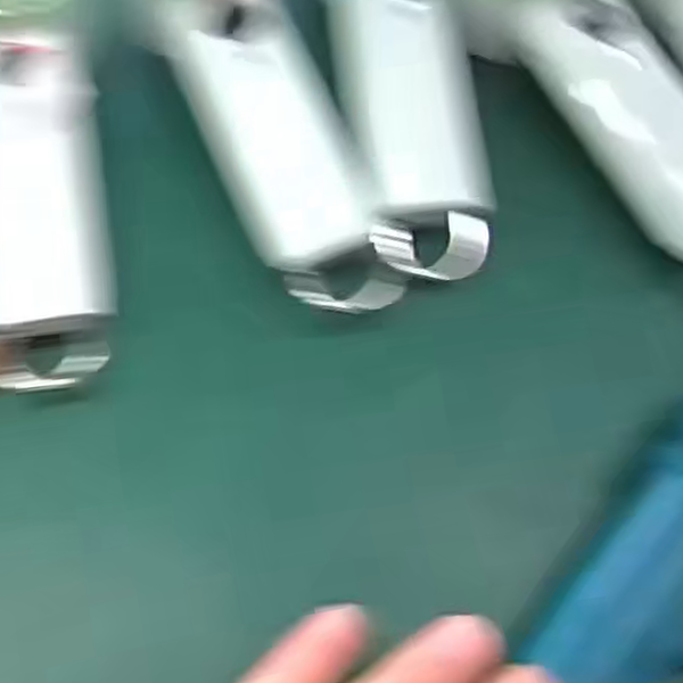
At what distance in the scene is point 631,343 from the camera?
1.171 feet

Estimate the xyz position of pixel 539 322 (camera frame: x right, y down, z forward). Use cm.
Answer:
(8.6, -0.9, 39.4)

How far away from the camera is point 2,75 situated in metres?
0.297

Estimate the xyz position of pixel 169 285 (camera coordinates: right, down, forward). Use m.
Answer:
(-0.107, -0.035, 0.523)

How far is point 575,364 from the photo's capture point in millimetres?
383

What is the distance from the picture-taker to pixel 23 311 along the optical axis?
0.942 ft

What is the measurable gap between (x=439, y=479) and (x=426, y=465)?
0.033ft

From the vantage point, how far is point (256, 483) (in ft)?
1.711

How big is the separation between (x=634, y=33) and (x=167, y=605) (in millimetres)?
414

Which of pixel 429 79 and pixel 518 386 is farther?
pixel 518 386

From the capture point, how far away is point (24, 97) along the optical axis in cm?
29.9

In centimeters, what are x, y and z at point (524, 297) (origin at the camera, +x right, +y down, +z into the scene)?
(8.1, -2.0, 39.8)

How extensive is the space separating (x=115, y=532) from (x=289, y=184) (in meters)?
0.313

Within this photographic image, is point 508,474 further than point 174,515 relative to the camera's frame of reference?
No

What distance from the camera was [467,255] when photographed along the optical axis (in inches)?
12.88

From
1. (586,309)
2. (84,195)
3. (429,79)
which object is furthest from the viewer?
(586,309)

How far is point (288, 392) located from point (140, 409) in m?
0.102

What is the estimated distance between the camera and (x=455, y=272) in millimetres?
326

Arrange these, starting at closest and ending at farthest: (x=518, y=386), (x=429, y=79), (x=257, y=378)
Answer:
(x=429, y=79) < (x=518, y=386) < (x=257, y=378)

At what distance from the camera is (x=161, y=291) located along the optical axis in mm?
524

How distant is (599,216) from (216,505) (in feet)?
0.963

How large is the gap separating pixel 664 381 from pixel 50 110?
25.4 cm

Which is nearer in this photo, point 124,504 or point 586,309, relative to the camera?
point 586,309
